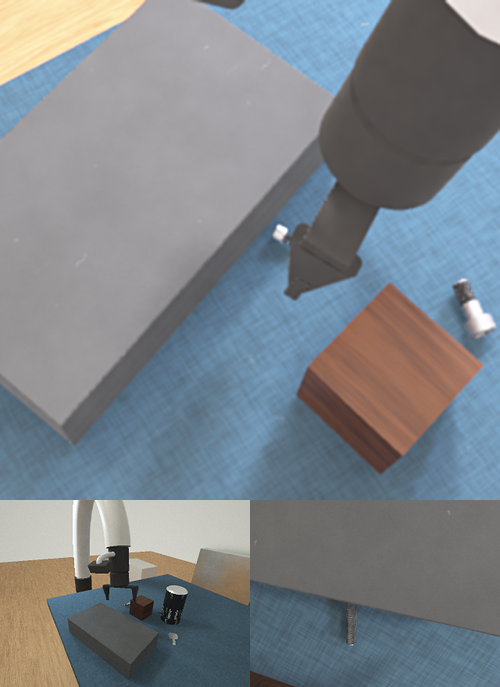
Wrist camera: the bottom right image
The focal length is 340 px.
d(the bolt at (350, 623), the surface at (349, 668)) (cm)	3.1
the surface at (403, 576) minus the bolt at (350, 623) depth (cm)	-5.4
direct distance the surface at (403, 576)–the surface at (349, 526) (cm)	2.7
